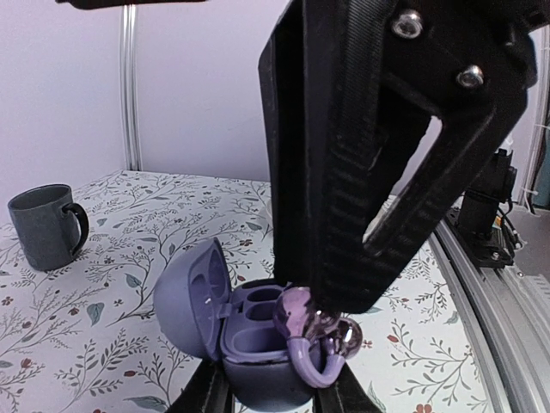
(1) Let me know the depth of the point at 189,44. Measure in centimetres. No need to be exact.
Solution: About 61 cm.
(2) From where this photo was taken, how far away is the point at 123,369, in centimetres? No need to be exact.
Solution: About 18 cm.
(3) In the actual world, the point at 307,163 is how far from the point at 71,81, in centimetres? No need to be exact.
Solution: About 67 cm.
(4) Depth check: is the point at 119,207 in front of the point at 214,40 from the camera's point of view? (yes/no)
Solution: Yes.
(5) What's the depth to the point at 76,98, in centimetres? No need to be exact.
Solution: About 52 cm.
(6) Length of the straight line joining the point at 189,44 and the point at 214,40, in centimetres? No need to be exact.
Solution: About 7 cm.
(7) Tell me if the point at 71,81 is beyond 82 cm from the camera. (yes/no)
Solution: No.
